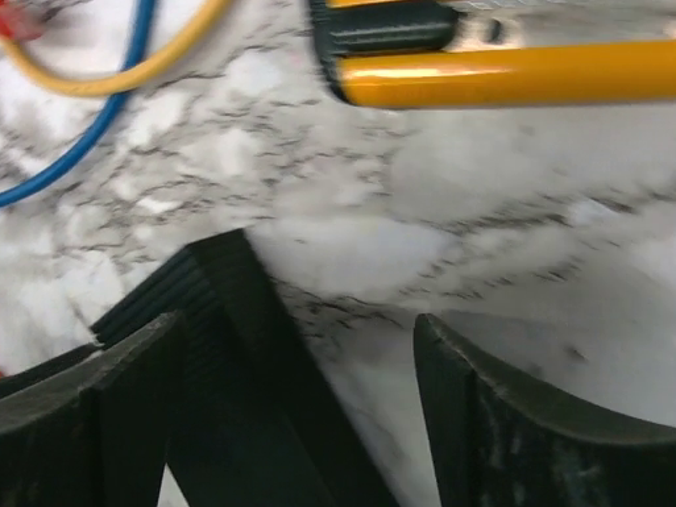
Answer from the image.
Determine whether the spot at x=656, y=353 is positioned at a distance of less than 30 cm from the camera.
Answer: yes
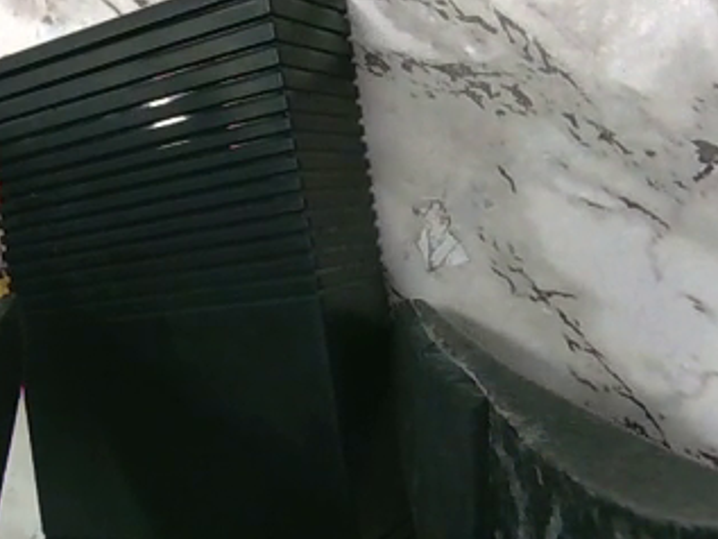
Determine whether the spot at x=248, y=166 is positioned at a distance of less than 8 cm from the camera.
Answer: no
